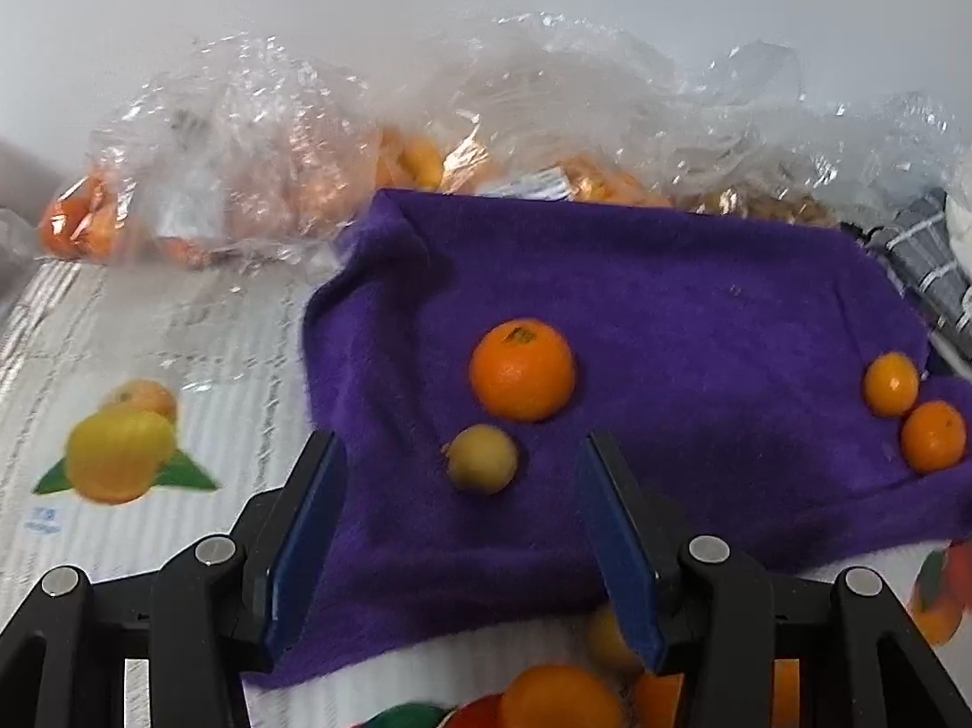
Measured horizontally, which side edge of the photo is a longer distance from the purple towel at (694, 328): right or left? left
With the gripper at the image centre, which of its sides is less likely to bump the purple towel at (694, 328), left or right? left
